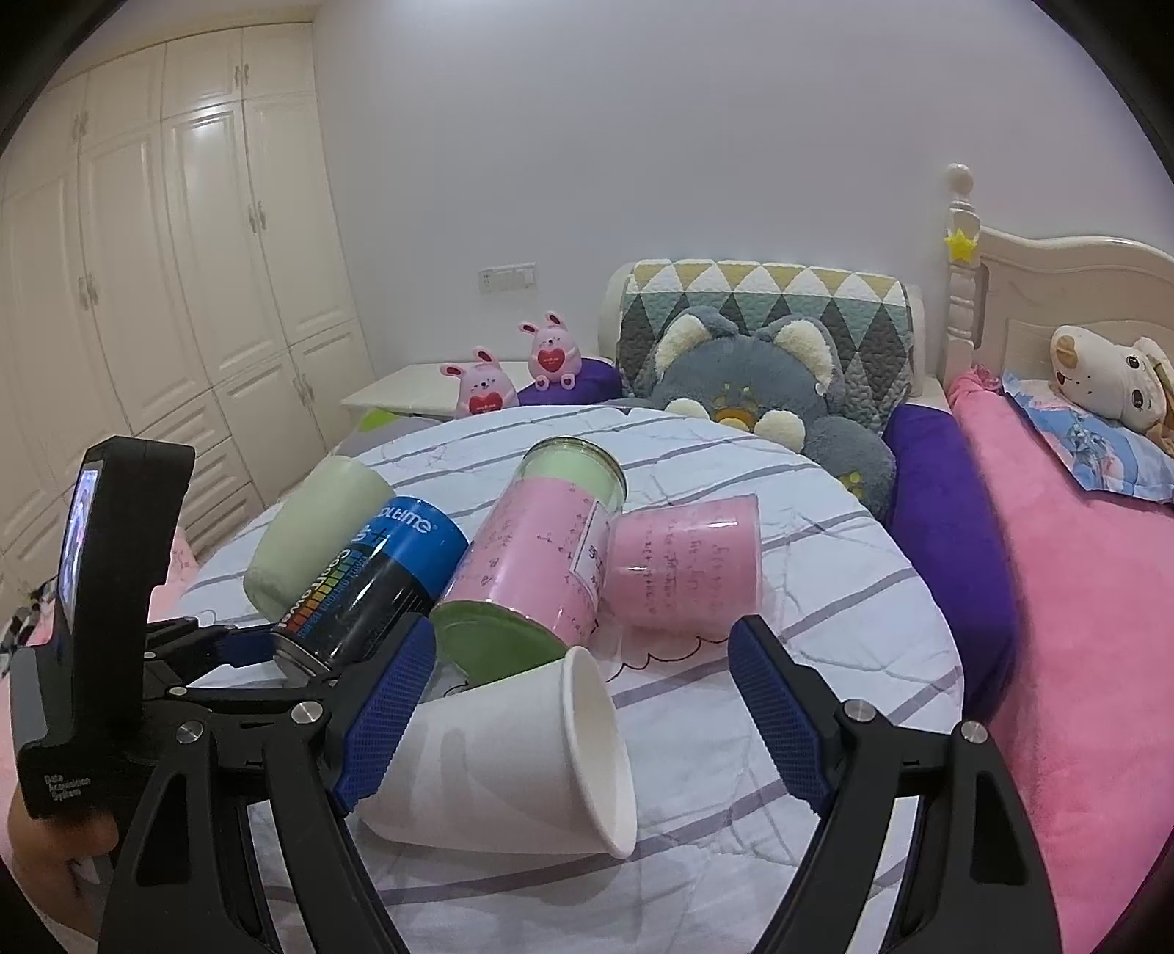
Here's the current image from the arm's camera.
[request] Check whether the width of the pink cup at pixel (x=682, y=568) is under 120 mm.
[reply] Yes
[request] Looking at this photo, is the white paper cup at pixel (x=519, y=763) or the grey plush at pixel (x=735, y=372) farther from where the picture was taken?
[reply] The grey plush
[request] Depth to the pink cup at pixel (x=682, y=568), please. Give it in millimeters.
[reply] 188 mm
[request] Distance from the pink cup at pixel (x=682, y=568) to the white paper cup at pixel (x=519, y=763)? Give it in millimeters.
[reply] 110 mm
